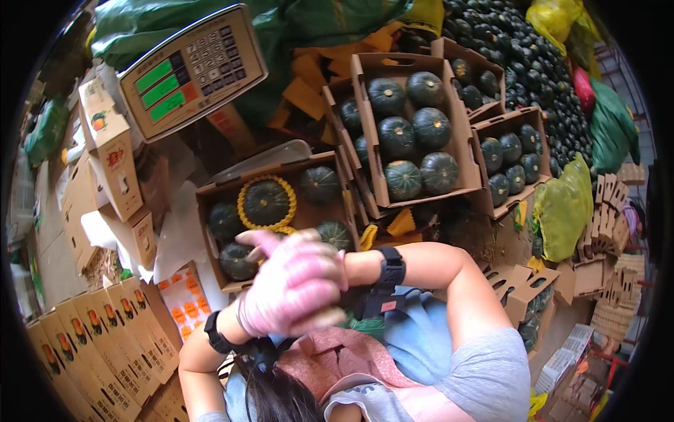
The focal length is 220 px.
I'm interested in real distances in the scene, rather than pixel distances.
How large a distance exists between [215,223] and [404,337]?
0.401m

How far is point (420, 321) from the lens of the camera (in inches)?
10.63

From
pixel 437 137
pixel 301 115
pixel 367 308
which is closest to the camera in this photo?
pixel 367 308

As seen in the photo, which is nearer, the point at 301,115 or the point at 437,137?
the point at 437,137

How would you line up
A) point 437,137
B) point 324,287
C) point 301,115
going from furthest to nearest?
point 301,115
point 437,137
point 324,287

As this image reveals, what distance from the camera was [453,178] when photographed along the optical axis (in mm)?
374

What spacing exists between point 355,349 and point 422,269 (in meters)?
0.205

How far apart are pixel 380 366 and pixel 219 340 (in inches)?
9.28

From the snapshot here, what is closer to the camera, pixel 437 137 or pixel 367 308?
pixel 367 308

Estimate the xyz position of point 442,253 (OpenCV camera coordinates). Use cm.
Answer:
(15.3, 5.5, 26.8)

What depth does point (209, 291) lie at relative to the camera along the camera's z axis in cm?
46.5

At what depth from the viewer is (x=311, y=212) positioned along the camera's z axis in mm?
438

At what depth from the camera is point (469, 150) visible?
36.8 cm

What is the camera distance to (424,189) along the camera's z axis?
15.38 inches

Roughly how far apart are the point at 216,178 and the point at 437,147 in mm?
491

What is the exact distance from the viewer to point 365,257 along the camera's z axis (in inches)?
10.03

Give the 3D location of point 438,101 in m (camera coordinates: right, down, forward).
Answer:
(0.219, -0.230, 0.360)

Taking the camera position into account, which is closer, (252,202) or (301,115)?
(252,202)

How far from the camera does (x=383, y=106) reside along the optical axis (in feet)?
1.158

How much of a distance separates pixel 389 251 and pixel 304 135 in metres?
0.442

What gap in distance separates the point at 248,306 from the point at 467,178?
18.08 inches

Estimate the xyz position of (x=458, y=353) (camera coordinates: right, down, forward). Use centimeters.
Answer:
(13.6, 15.1, 16.6)

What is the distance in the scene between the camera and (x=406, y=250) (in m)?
0.269
